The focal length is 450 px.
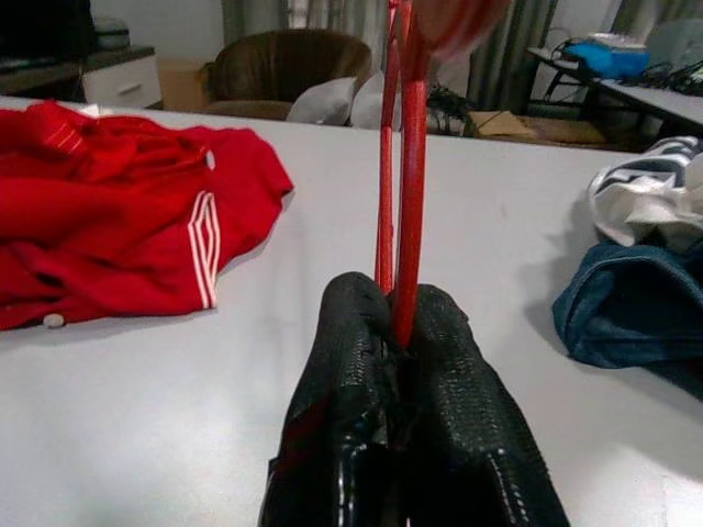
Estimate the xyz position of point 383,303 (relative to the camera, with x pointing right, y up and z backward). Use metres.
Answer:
(0.007, -0.008, -0.083)

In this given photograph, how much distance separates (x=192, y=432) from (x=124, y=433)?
3.3cm

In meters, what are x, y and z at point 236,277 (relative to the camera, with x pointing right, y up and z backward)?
(-0.087, -0.013, -0.343)

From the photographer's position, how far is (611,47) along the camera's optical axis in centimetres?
129.8

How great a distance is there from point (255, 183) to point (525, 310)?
277mm

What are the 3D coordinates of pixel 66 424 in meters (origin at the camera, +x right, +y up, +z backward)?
(-0.144, -0.084, -0.226)

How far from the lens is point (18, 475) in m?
0.203

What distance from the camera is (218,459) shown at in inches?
8.49

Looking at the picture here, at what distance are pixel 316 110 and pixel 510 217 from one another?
0.974 meters

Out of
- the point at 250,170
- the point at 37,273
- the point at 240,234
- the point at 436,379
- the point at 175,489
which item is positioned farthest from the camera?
the point at 250,170

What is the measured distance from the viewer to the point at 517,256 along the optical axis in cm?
40.0

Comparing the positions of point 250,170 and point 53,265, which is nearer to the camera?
point 53,265

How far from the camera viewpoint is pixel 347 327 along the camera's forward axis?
7.2 cm

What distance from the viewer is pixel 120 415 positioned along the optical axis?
232 millimetres

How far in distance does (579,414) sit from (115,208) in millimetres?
321

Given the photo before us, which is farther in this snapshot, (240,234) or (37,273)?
(240,234)

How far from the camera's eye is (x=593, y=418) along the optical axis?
251 millimetres

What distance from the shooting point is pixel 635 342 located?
0.914ft

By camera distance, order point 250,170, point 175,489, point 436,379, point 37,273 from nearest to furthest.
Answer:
point 436,379 → point 175,489 → point 37,273 → point 250,170

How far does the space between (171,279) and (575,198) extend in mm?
461

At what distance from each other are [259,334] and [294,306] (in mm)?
37

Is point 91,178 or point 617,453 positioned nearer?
point 617,453

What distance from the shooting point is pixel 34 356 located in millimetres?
262
